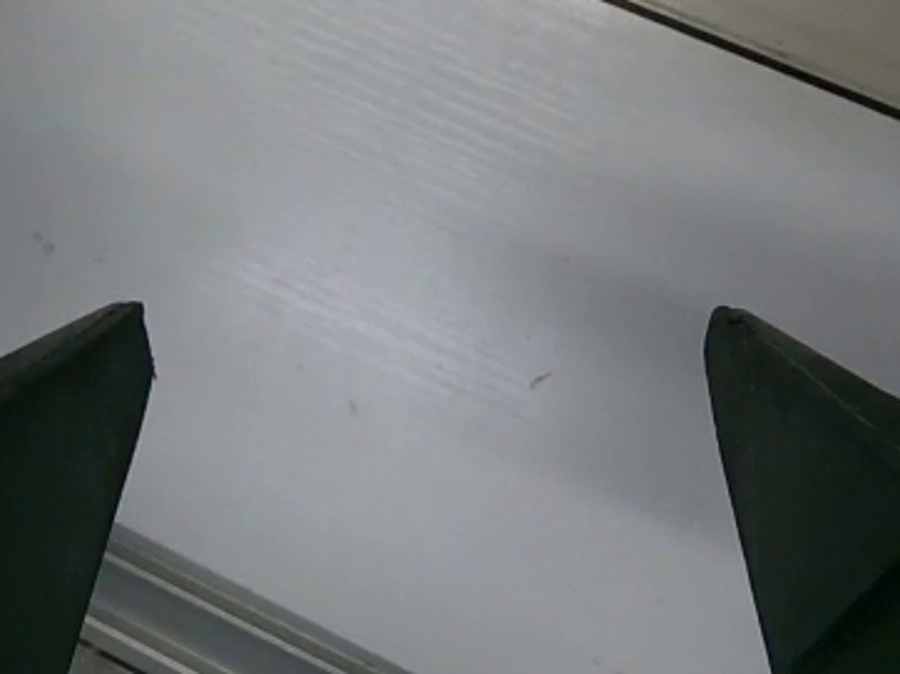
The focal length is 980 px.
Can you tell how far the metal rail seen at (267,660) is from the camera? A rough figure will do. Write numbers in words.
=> thirteen inches
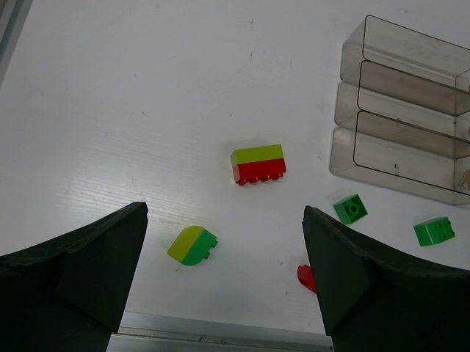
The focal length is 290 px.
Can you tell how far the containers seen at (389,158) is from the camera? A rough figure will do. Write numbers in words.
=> eighteen inches
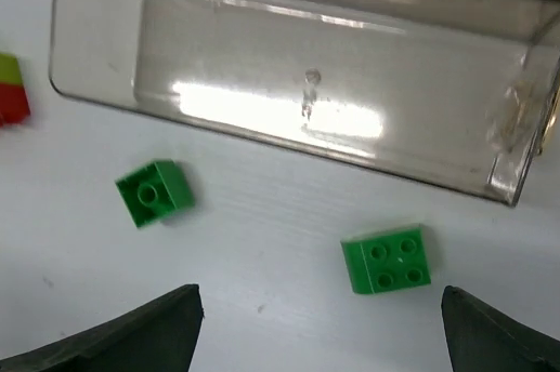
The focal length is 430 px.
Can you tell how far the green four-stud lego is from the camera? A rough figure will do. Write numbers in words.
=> nine inches
